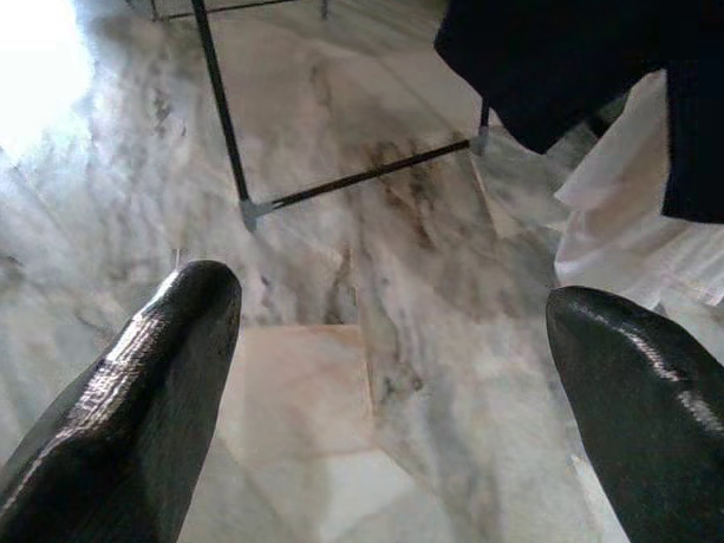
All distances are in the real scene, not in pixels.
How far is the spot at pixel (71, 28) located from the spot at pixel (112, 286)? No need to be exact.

About 71 centimetres.

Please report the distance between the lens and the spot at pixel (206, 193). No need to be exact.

About 90 centimetres.

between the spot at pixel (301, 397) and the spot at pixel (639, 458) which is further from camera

The spot at pixel (301, 397).

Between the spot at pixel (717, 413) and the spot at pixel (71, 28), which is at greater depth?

The spot at pixel (71, 28).

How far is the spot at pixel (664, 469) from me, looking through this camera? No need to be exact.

About 6 centimetres.

